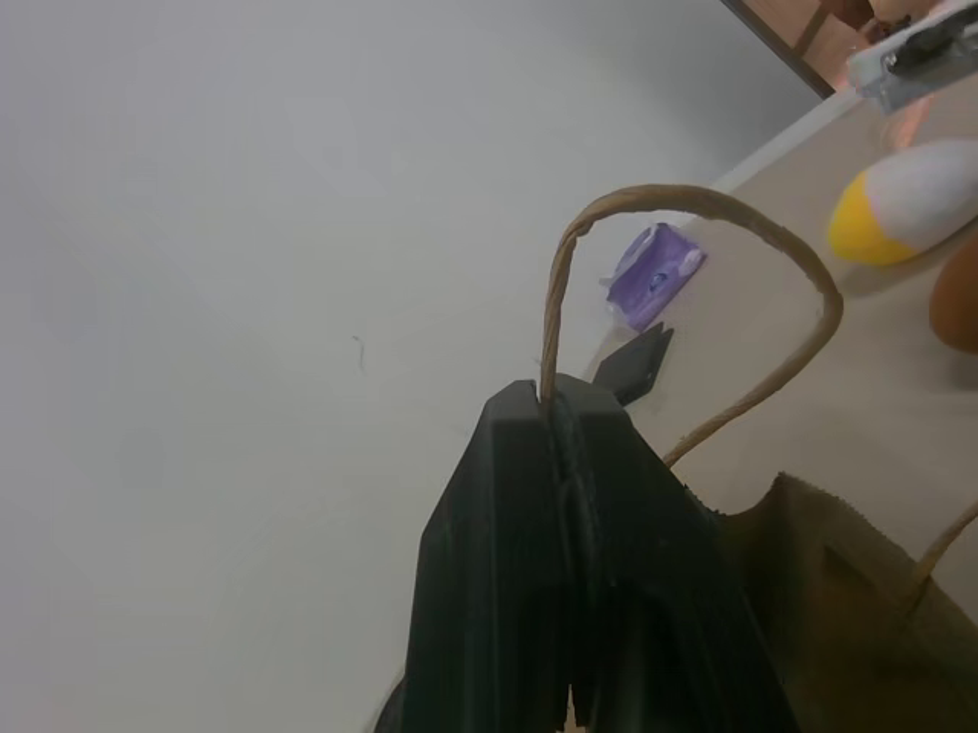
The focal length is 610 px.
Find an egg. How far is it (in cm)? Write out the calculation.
Position in the image: (911, 199)
Endpoints: (886, 158), (930, 247)
Span in pixels = √((930 - 886)² + (247 - 158)²) = 99 px
True span ≈ 5.6 cm
Depth = focal length × true span / span in pixels = 610 × 5.6 / 99 = 34.5 cm
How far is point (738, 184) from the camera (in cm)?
75.5
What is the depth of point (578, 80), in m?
0.89
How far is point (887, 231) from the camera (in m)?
0.34
